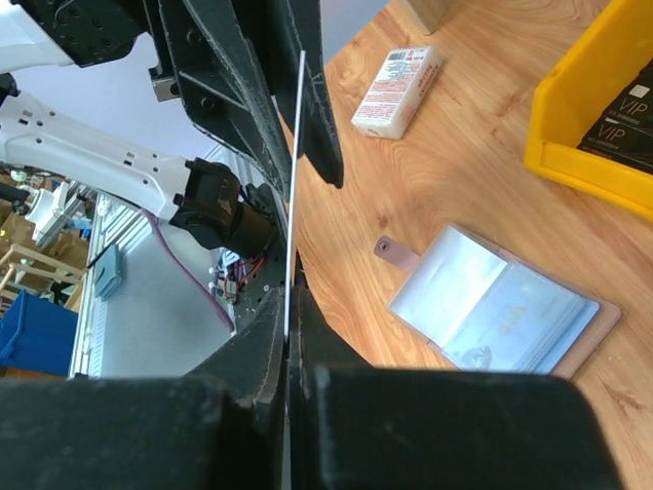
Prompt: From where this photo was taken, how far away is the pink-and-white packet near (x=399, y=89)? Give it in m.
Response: It's 0.522 m away.

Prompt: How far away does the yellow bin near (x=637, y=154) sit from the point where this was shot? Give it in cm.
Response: The depth is 34.8 cm.

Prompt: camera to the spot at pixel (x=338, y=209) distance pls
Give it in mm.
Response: Estimated at 546 mm.

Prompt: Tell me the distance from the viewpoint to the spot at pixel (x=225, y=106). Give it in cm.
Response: Roughly 19.7 cm from the viewpoint.

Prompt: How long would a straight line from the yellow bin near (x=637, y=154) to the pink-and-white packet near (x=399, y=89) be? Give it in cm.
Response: Looks like 25.4 cm.

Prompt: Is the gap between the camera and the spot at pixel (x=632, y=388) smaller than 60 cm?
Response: Yes

